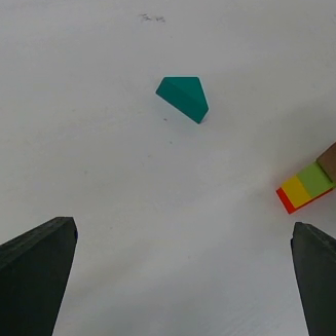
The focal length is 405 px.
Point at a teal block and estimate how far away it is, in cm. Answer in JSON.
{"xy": [182, 97], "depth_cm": 35.1}
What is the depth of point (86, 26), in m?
0.365
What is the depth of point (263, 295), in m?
0.327
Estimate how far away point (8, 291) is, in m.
0.100
